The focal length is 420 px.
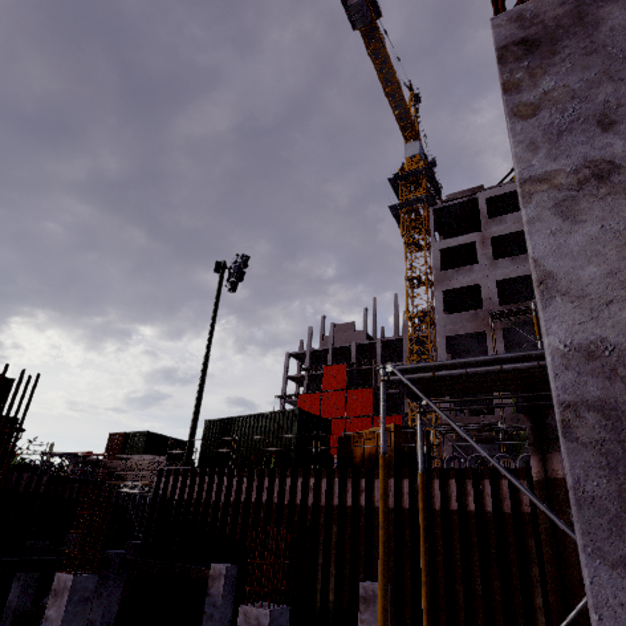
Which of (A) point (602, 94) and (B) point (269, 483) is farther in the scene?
(B) point (269, 483)

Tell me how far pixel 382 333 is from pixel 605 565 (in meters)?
76.1

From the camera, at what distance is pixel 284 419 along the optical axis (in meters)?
18.1

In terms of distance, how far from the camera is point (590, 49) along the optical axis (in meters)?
2.09

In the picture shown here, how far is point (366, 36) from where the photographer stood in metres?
48.3

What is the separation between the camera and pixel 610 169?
178cm

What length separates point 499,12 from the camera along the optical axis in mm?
2740

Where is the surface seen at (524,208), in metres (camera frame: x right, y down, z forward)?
(0.94, -0.45, 1.89)

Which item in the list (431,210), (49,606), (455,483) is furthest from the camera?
(431,210)

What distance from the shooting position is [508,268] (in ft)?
104

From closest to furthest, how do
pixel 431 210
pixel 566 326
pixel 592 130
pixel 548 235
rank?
pixel 566 326 < pixel 548 235 < pixel 592 130 < pixel 431 210

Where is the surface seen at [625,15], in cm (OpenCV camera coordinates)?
(151, -142, 208)

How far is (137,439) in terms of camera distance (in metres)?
39.6

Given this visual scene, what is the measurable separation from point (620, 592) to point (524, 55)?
2.45 metres

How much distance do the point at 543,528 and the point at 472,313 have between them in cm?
2820

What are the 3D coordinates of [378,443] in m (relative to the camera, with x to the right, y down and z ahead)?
(2.52, 5.03, 15.88)

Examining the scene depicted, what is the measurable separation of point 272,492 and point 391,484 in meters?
4.79

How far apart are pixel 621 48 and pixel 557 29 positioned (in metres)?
0.37

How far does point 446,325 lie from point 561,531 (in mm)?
28389

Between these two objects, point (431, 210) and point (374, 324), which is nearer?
point (431, 210)

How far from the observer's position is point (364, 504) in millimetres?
13811

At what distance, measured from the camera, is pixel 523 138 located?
2.06 m

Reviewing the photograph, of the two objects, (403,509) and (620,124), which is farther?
(403,509)
